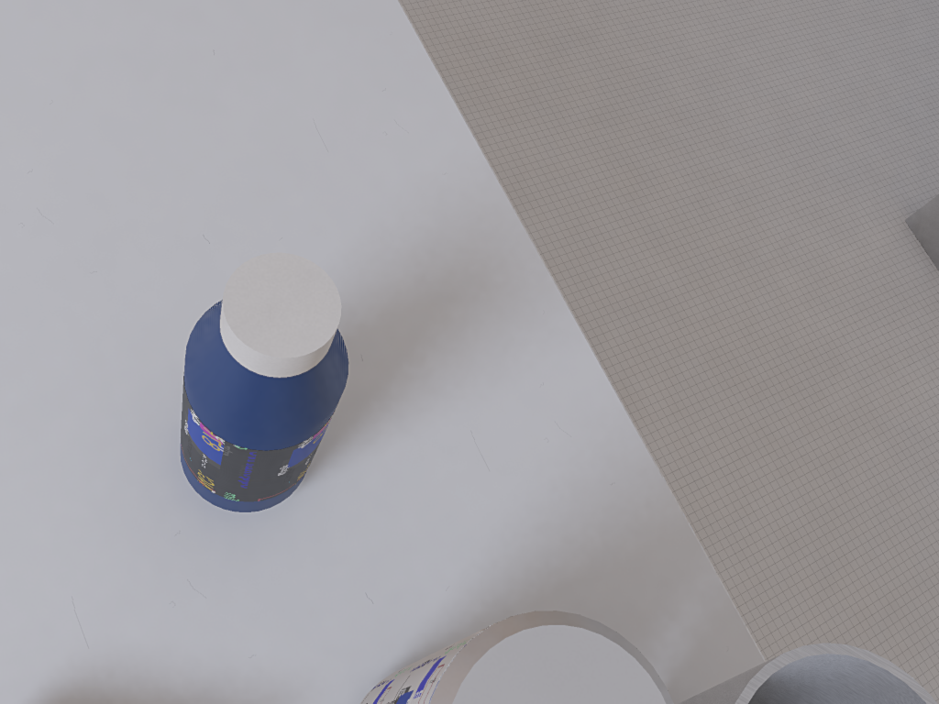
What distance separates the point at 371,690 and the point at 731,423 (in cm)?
113.1

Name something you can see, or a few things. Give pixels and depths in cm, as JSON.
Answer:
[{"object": "bottle", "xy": [261, 382], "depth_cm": 25.3}]

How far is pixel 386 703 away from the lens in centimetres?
27.1

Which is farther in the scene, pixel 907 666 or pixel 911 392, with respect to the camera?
pixel 911 392

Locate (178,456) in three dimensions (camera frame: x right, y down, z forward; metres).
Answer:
(-0.105, 0.037, 0.343)

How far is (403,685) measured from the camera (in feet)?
0.869

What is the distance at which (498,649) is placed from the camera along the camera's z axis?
22.4cm

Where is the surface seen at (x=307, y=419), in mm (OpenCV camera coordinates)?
(-46, 19, 269)

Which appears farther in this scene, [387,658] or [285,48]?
[285,48]

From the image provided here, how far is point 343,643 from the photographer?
33.3 centimetres

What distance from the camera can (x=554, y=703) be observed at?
0.223 metres

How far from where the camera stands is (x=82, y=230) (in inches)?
14.43

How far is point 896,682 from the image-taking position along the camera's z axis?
279mm

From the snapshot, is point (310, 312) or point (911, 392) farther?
point (911, 392)

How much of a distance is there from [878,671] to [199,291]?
10.59 inches

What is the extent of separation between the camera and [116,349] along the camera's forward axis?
13.85 inches

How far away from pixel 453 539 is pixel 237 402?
0.129 m

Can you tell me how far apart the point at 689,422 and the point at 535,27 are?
70.3 centimetres
